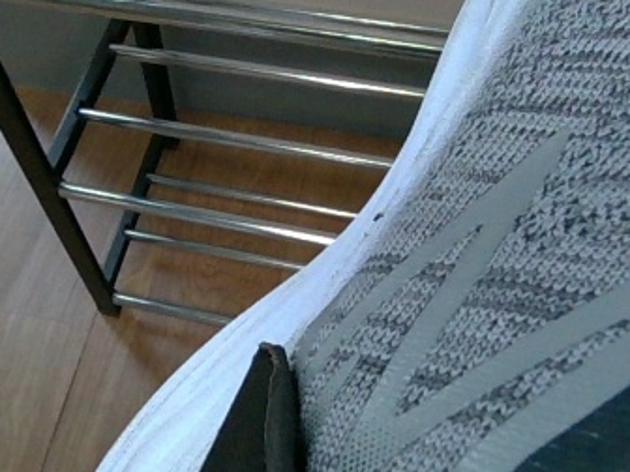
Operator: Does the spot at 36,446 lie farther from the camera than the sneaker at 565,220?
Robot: Yes
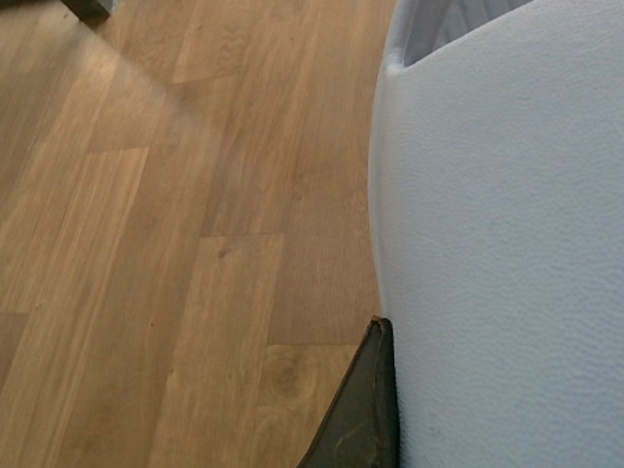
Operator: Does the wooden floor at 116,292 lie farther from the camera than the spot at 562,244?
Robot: Yes
